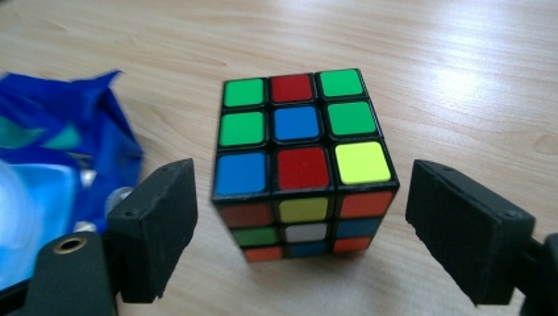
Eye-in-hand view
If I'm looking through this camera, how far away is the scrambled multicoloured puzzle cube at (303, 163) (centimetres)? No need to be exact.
8
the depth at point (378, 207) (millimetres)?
78
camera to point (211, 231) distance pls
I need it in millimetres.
139
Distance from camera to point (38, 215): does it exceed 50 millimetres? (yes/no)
Yes.
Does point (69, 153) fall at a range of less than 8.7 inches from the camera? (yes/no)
Yes.
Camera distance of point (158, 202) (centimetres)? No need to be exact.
7
